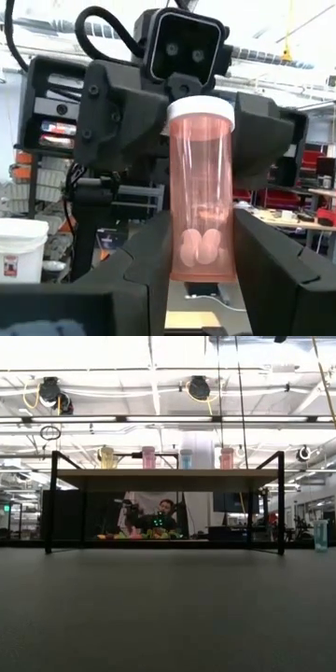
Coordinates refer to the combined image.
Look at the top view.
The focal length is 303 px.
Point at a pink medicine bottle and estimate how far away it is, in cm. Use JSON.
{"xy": [201, 177], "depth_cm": 10.0}
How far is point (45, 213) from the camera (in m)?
2.72
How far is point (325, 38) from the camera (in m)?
3.92
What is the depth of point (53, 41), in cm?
436.9
